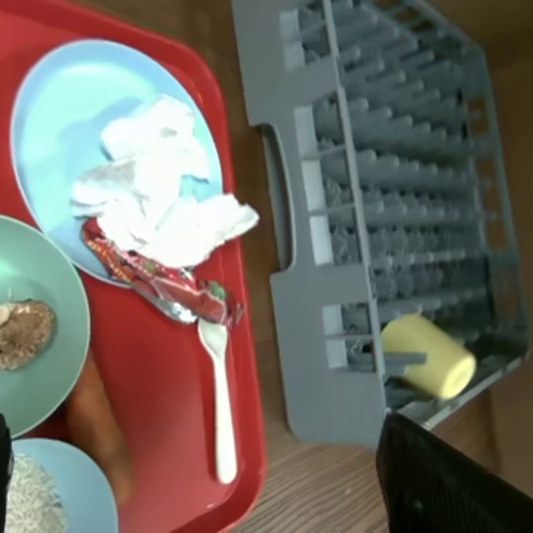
1. Annotating this image, I draw a line starting at the gripper and ending at the carrot. Does it head right or left?
Left
2. Measuring sideways from the carrot, which edge of the frame, right or left, could a ruler reach only in the longest distance?
Right
3. If the red wrapper were pushed to the right in the image, would it end up nearer the photo's centre?
Yes
